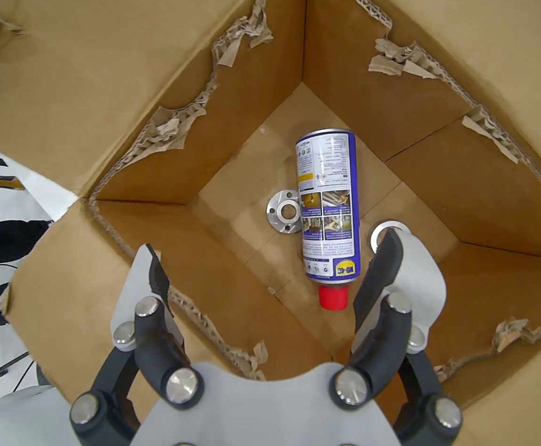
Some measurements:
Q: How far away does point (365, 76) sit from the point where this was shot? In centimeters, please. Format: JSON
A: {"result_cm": 19}
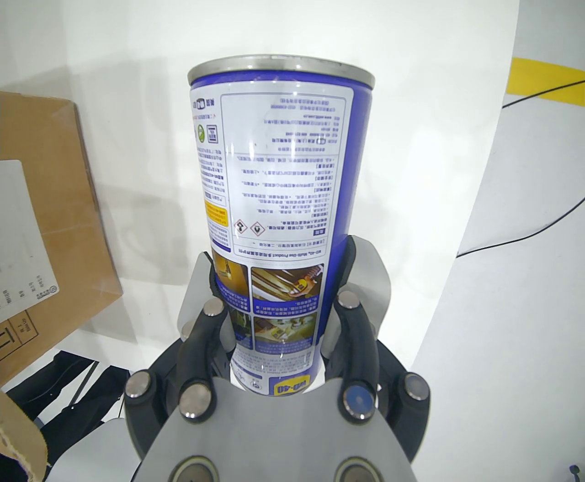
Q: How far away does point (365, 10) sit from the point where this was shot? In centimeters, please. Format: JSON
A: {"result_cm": 15}
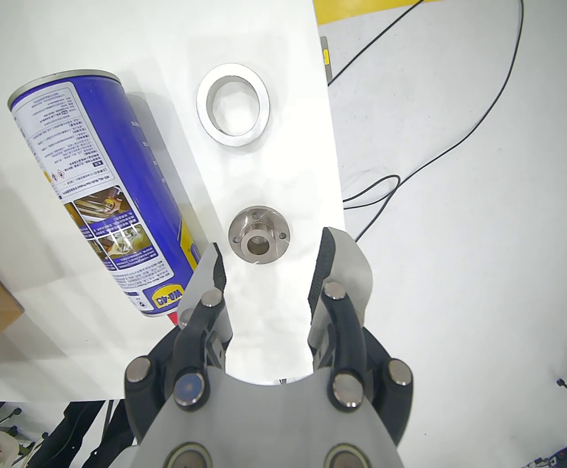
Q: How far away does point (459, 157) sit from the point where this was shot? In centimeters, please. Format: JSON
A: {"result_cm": 71}
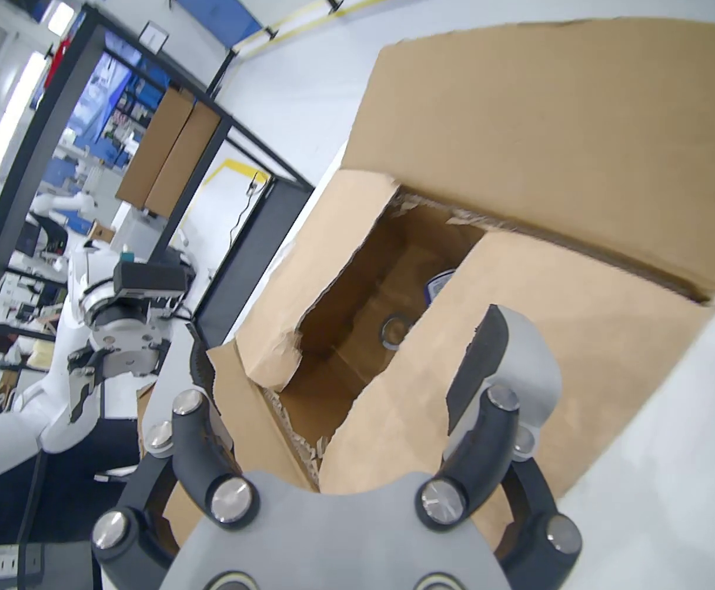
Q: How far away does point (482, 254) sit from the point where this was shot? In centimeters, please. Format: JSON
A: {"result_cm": 19}
